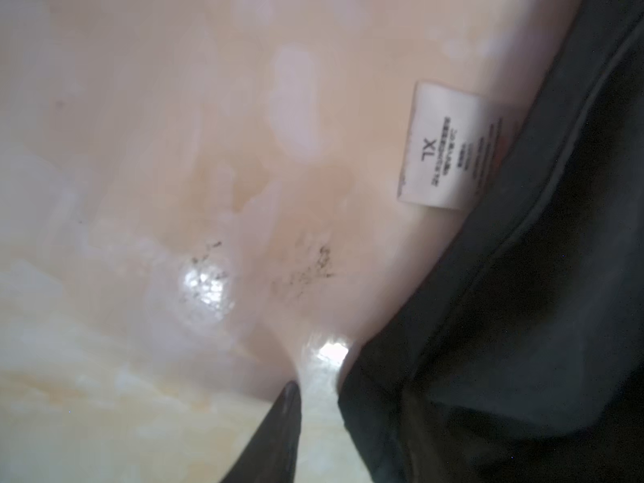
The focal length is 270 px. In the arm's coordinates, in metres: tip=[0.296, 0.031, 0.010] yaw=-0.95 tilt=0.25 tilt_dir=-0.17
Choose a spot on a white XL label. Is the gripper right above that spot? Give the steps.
White XL label: pixel (445, 146)
Where the gripper would land: (347, 392)
Gap right in the image ≈ 0.029 m
Gap up in the image ≈ 0.077 m
Image right, in the arm's axes = (cos(yaw), sin(yaw)) = (cos(-0.95), sin(-0.95)) = (0.582, -0.813)
Image up, in the arm's axes = (-sin(yaw), cos(yaw)) = (0.813, 0.582)
Move = gap right · image right + gap up · image up = 0.029 · (0.582, -0.813) + 0.077 · (0.813, 0.582) = (0.079, 0.021) m
New position = tip + move = (0.296, 0.031) + (0.079, 0.021) = (0.375, 0.052) m
Distance to move = √(0.079² + 0.021²) = 0.082 m
Lined up (within 0.02 m)? 0.082 ≥ 0.02, so no
